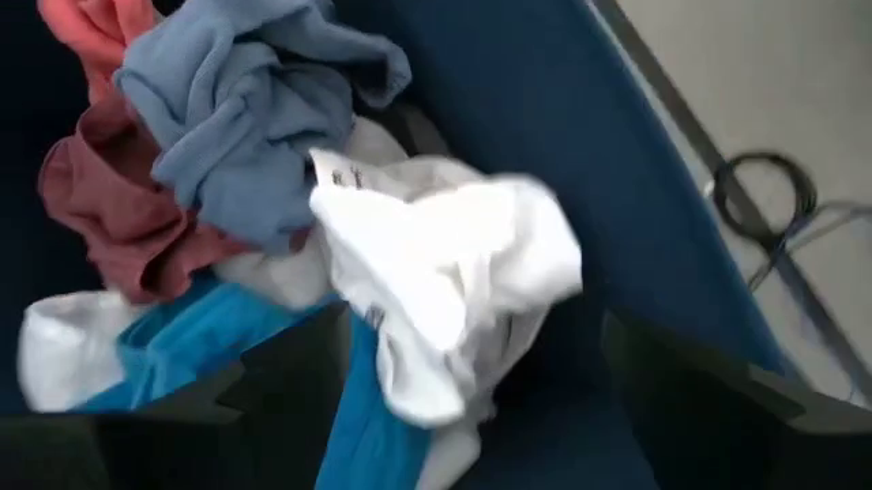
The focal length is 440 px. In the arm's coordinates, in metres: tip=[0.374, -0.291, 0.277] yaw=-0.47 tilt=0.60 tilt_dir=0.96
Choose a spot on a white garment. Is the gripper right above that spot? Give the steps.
White garment: at (450, 274)
Going straight down, the gripper lands at: (456, 332)
Error right in the picture ≈ -0.001 m
Error up in the picture ≈ 0.022 m
Picture right, in the arm's axes = (cos(yaw), sin(yaw)) = (cos(-0.47), sin(-0.47)) = (0.892, -0.453)
Picture up, in the arm's axes = (-sin(yaw), cos(yaw)) = (0.453, 0.892)
Move = error right * picture right + error up * picture up = -0.001 * (0.892, -0.453) + 0.022 * (0.453, 0.892) = (0.009, 0.020) m
Target = tip + move = (0.374, -0.291) + (0.009, 0.020) = (0.383, -0.271) m
Distance to move = sqrt(0.009^2 + 0.020^2) = 0.022 m
Lined up (within 0.02 m)? 0.022 >= 0.02, so no
